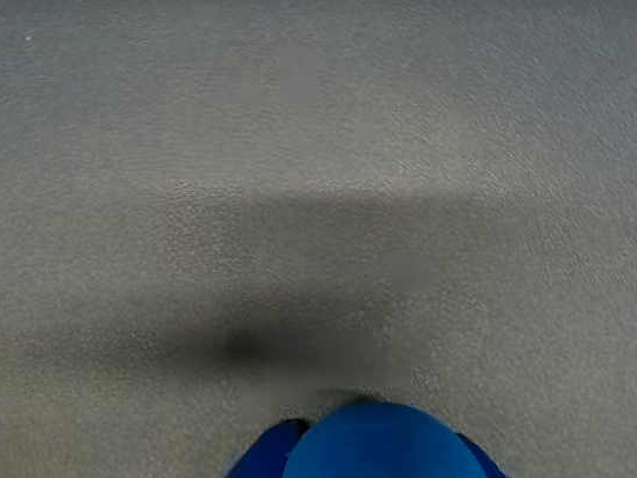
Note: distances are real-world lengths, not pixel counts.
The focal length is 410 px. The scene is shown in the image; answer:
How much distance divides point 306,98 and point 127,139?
53 mm

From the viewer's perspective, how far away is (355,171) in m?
0.118

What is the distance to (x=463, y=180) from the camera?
11.8cm

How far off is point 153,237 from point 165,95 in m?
0.041

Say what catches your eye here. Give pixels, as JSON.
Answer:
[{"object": "blue ball", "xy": [382, 462]}]

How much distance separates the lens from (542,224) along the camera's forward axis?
0.385 feet

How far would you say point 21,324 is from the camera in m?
0.113

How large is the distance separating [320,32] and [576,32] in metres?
0.076

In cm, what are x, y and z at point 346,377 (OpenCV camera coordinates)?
(0.8, 3.9, 11.4)

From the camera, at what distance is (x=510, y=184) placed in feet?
0.388

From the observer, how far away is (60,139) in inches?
4.62

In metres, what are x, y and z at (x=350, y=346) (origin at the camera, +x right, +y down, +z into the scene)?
(0.009, 0.030, 0.115)

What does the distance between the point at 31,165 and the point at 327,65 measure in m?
0.090

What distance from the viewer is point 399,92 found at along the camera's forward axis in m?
0.120

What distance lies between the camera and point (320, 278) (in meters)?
0.116
